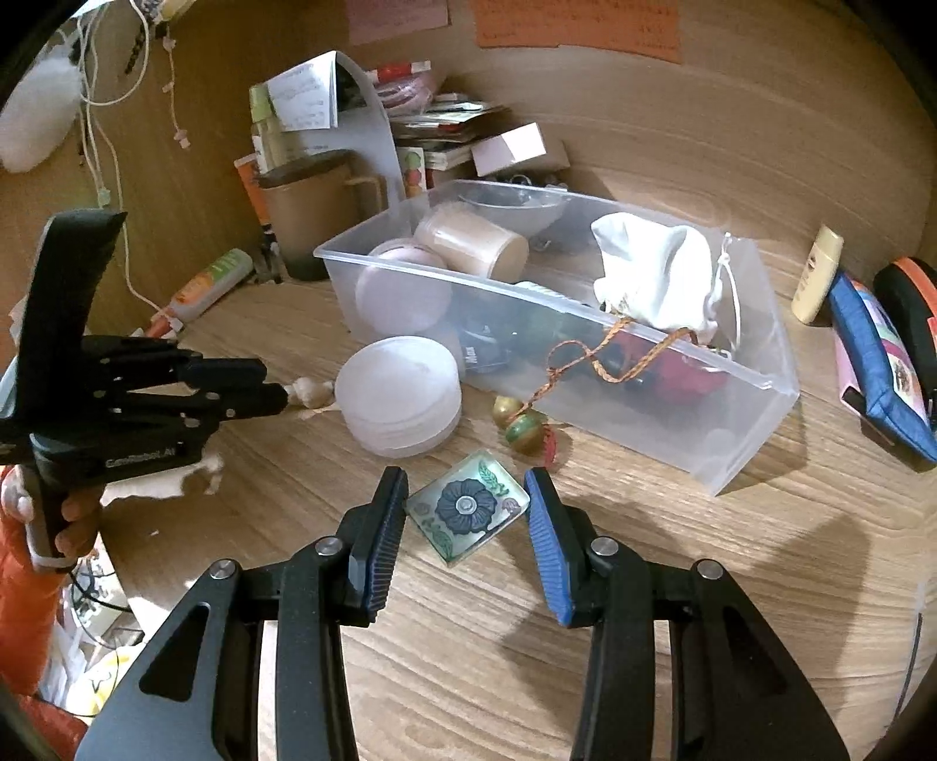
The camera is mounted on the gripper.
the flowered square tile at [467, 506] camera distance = 11.2cm
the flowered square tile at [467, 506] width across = 3.4cm
